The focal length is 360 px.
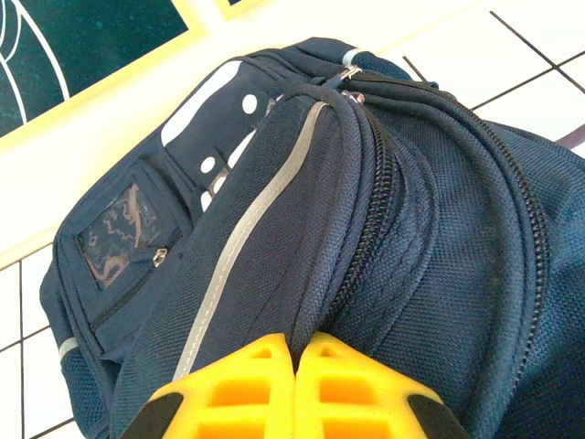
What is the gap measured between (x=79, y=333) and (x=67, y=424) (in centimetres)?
9.9

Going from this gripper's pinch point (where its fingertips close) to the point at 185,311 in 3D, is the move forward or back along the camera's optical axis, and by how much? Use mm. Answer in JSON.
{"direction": "forward", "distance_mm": 36}

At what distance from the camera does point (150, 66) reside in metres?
0.332

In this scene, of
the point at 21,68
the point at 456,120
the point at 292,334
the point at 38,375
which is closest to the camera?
the point at 292,334

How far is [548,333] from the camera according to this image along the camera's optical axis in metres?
0.091

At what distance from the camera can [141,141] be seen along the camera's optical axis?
369 mm

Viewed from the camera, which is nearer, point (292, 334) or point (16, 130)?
point (292, 334)

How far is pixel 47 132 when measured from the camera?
1.141 ft

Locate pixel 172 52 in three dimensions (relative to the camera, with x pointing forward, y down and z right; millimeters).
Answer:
(330, -155, -109)

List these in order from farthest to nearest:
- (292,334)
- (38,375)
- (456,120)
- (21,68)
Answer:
1. (38,375)
2. (21,68)
3. (456,120)
4. (292,334)

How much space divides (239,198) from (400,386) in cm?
8.2

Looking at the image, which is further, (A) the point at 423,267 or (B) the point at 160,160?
(B) the point at 160,160

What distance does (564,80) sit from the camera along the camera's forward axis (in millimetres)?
323

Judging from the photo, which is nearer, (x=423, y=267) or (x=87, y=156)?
(x=423, y=267)

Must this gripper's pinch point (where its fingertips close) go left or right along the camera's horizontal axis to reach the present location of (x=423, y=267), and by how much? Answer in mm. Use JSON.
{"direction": "right", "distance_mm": 34}

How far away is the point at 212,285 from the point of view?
12.3 centimetres

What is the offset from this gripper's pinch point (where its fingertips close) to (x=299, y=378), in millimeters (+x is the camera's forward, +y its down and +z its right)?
(-24, -4, 0)

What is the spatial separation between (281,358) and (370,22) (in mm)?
387

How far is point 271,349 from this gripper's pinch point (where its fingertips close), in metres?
0.014

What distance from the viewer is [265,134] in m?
0.130

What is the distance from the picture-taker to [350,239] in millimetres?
91

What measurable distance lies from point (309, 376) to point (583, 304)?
7.6 centimetres

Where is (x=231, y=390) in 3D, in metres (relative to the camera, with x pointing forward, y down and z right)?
(0.072, 0.034, -0.012)

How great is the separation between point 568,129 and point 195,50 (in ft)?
1.105

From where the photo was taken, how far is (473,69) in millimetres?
355

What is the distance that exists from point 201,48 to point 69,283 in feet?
0.818

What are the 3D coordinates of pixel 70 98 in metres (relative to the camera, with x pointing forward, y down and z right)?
(0.331, -0.114, -0.203)
